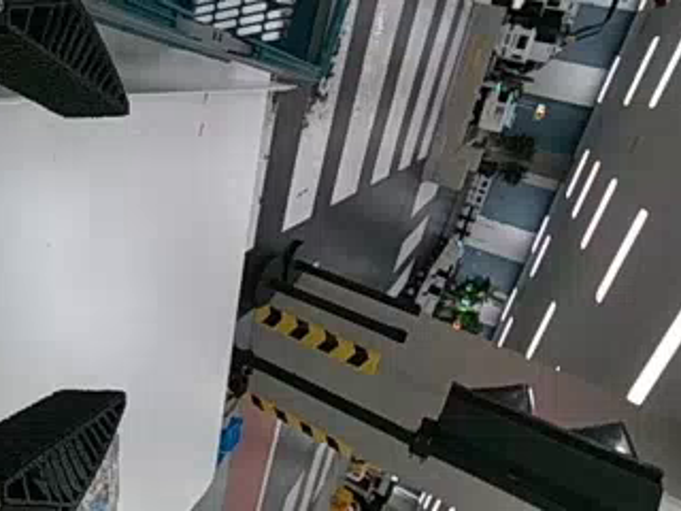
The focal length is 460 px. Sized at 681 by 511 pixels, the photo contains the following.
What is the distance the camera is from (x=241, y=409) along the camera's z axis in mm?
3130

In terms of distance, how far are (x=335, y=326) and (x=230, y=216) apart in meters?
2.277

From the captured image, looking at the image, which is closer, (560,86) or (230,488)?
(230,488)

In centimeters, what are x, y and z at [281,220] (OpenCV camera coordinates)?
(-35.0, -20.7, 270.7)

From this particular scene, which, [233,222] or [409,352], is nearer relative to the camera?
[233,222]

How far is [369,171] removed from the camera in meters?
4.051

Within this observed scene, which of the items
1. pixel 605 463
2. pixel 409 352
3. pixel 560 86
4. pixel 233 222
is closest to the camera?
pixel 233 222

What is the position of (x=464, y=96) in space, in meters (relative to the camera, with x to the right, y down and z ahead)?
(1.786, -2.303, 6.835)

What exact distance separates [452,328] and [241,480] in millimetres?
2035

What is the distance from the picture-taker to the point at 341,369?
2753 mm

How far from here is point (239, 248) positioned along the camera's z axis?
27.82 inches

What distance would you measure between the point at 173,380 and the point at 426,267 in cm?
1060.7

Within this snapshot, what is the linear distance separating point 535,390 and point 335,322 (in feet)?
4.013

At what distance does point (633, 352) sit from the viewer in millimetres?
4497

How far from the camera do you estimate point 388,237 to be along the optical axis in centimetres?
595.6

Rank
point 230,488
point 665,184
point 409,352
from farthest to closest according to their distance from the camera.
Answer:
point 665,184 > point 230,488 > point 409,352

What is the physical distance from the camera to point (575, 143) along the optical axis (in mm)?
13934

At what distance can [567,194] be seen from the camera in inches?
478.73

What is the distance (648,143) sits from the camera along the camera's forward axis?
677.5cm

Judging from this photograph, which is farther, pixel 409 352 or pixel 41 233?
pixel 409 352

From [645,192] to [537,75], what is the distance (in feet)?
30.623

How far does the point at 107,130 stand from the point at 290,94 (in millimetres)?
1979

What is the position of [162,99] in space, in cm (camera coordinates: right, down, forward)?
(-17.8, -15.7, 44.6)
